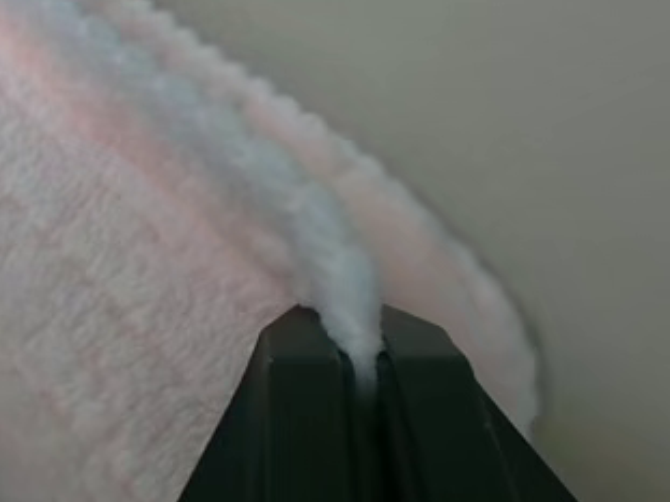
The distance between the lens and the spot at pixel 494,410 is 7.2 cm.
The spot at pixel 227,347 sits 9.3 cm from the camera.
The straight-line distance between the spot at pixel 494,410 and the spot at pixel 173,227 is 4.5 cm.
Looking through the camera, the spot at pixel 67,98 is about 10.7 cm away.
